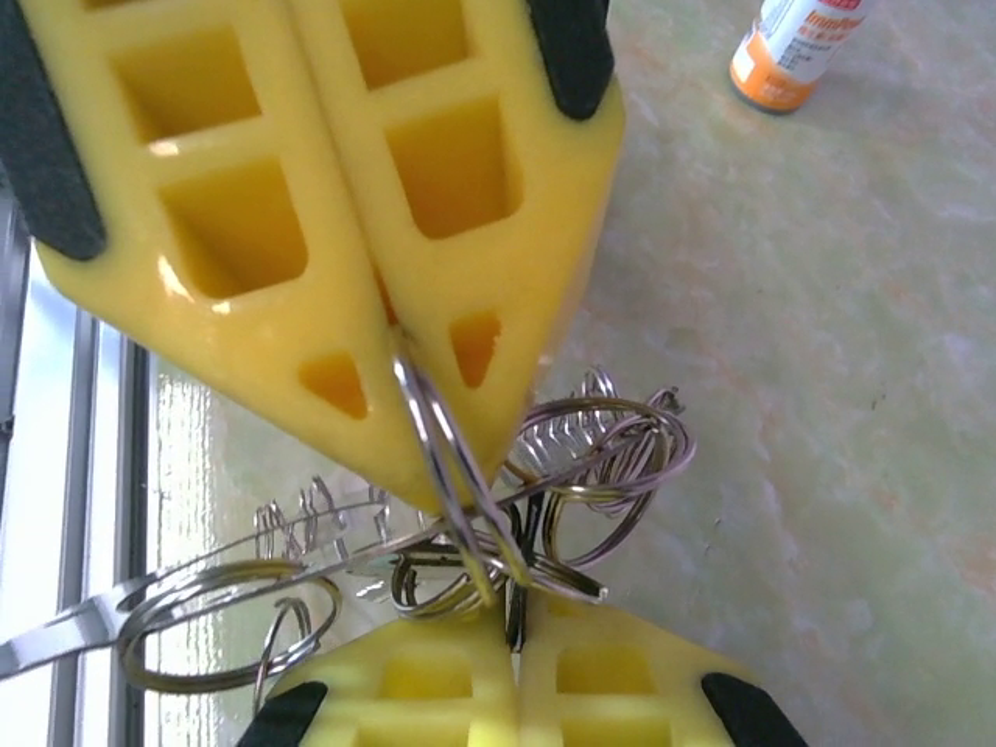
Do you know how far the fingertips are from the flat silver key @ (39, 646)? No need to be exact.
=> 0.21 m
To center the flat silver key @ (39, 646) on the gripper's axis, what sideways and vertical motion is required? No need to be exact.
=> 0.17 m to the left / 0.10 m down
